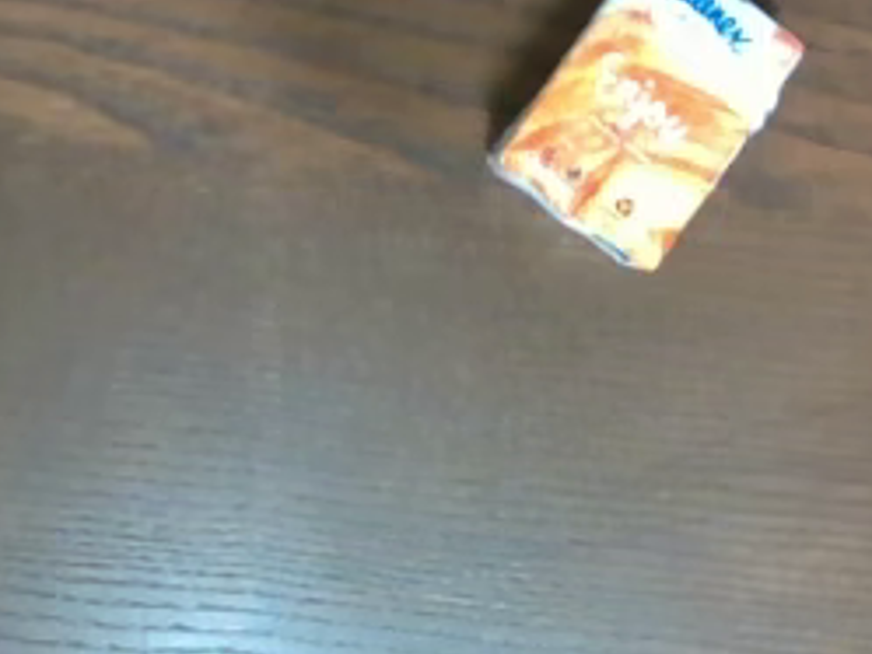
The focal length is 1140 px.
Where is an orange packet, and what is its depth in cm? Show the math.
Position in the image: (656, 103)
Edges: (573, 49), (734, 160)
Apparent size = sqrt((734 - 573)^2 + (160 - 49)^2) = 196 px
True size ≈ 5.1 cm
Depth = focal length * true size / apparent size = 1140 * 5.1 / 196 = 29.7 cm
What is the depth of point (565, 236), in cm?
31.8
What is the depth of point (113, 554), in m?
0.301
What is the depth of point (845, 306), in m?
0.328
